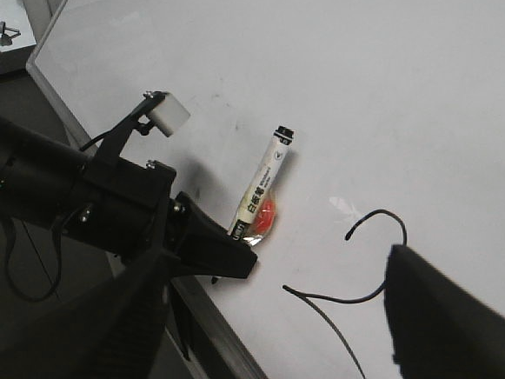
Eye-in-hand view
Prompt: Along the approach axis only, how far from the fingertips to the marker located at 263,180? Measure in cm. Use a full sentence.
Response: The approach depth from the fingertips to the marker located at 263,180 is about 20.5 cm.

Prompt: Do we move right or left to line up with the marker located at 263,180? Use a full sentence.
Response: To grasp the marker located at 263,180, the jaws have to slide left.

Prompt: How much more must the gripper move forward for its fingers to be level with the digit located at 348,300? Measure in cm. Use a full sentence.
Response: For the fingertips to be even with the digit located at 348,300, the arm must advance 13.8 cm.

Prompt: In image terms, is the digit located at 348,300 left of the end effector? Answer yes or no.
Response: no

